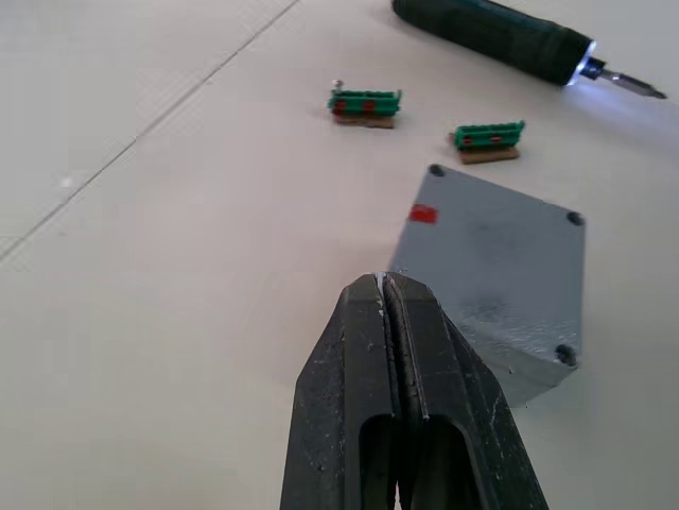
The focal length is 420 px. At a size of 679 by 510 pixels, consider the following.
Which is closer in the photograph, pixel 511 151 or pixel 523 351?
pixel 523 351

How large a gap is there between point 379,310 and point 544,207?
0.117m

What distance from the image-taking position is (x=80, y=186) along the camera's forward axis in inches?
8.28

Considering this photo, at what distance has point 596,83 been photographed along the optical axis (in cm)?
30.0

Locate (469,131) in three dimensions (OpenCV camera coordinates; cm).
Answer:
(7.6, -7.1, 24.2)

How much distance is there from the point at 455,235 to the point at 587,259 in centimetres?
9.2

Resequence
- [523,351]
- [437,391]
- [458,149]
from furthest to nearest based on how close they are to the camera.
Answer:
[458,149] → [523,351] → [437,391]

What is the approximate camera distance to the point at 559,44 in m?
0.278

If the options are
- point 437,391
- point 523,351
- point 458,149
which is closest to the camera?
point 437,391

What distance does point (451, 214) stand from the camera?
0.502 ft

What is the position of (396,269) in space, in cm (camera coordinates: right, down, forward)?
(1.8, 0.5, 13.6)

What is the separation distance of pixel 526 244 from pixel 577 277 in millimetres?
20

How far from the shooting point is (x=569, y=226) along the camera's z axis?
0.156 meters

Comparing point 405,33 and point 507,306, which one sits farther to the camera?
point 405,33

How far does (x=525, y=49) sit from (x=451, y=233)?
21.7 centimetres

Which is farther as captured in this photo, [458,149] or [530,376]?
[458,149]

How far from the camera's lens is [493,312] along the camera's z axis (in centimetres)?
13.1

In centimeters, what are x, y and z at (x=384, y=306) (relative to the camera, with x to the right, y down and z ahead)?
(0.8, 1.0, 7.5)

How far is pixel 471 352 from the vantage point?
2.70 inches

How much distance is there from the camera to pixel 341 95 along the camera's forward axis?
0.249 metres

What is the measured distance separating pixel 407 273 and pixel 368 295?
62 mm

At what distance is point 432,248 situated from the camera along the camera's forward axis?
143mm

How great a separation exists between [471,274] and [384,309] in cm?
7.4
